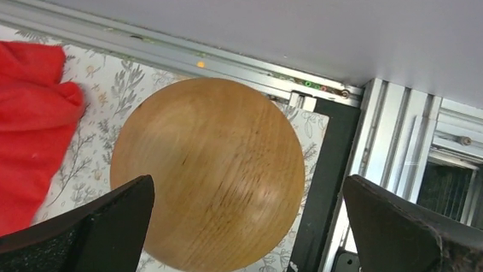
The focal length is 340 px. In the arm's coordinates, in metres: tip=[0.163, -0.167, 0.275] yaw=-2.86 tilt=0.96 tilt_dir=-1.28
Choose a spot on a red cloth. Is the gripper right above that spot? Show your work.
Red cloth: pixel (28, 113)
Where the gripper would land: (251, 181)
Gap right in the image ~ -0.274 m
Gap up in the image ~ 0.076 m
Image right, in the arm's axes = (cos(yaw), sin(yaw)) = (cos(-2.86), sin(-2.86)) = (-0.961, -0.278)
Image up, in the arm's axes = (-sin(yaw), cos(yaw)) = (0.278, -0.961)
Move = gap right * image right + gap up * image up = -0.274 * (-0.961, -0.278) + 0.076 * (0.278, -0.961) = (0.284, 0.003) m
New position = tip + move = (0.163, -0.167) + (0.284, 0.003) = (0.447, -0.164) m
Length of the move = sqrt(0.284**2 + 0.003**2) = 0.284 m
Lined up (within 0.02 m)? 0.284 >= 0.02, so no
